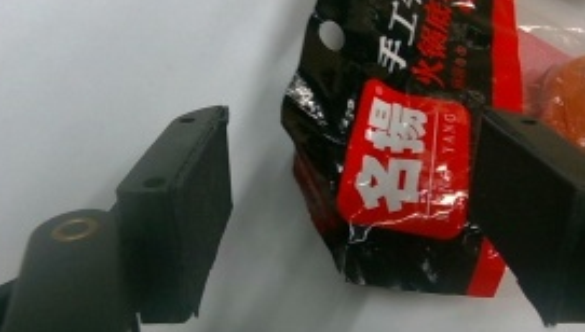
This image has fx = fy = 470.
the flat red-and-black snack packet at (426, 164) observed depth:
118 millimeters
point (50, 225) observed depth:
75 millimeters
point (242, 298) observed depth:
112 millimeters
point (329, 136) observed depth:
115 millimeters
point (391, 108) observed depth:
126 millimeters
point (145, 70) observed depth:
129 millimeters
